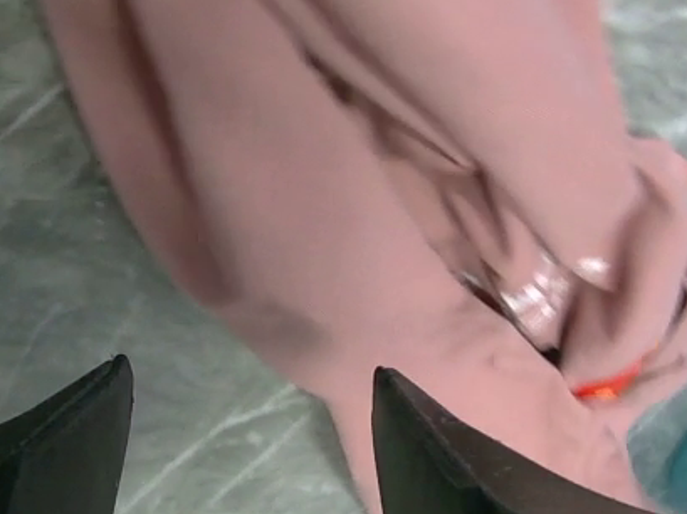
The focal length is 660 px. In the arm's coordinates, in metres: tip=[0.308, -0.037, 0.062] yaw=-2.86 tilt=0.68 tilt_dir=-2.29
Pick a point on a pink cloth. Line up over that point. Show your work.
Pink cloth: pixel (348, 94)
Where the gripper would land: (155, 285)
Gap right in the image ≈ 0.054 m
Gap up in the image ≈ 0.049 m
Image right, in the arm's axes = (cos(yaw), sin(yaw)) = (cos(-2.86), sin(-2.86)) = (-0.961, -0.278)
Image up, in the arm's axes = (-sin(yaw), cos(yaw)) = (0.278, -0.961)
Move = gap right · image right + gap up · image up = 0.054 · (-0.961, -0.278) + 0.049 · (0.278, -0.961) = (-0.038, -0.062) m
New position = tip + move = (0.308, -0.037) + (-0.038, -0.062) = (0.270, -0.099) m
Distance to move = √((-0.038)² + (-0.062)²) = 0.073 m
Lined up before the move (within 0.02 m)? 0.073 ≥ 0.02, so no
